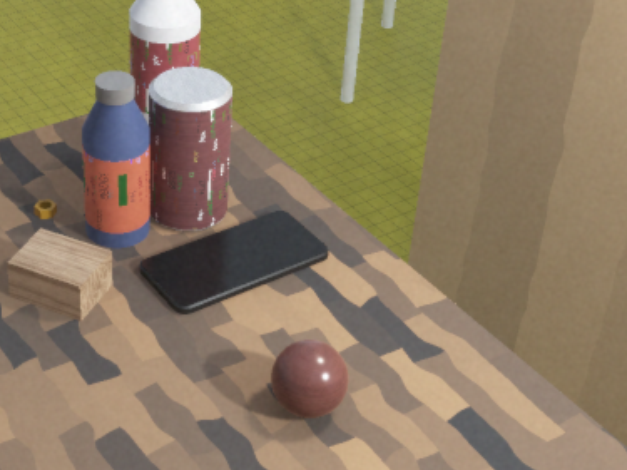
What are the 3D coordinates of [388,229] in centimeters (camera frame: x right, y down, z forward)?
(14.0, -1.0, 229.7)

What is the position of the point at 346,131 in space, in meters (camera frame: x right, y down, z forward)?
(0.070, -0.219, 2.566)

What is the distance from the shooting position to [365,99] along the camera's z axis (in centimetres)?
267.7

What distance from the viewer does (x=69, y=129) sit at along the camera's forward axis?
110.2 centimetres

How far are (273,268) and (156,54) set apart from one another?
244mm

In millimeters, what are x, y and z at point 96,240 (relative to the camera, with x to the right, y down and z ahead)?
(-175, 4, 967)

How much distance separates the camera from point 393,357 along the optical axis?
89.2 centimetres

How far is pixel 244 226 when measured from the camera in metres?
0.990

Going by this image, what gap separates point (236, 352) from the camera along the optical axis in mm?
882

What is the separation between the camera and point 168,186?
0.963 m

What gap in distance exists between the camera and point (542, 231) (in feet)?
4.473

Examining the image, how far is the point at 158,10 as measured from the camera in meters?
1.048

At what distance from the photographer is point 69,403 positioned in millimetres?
826
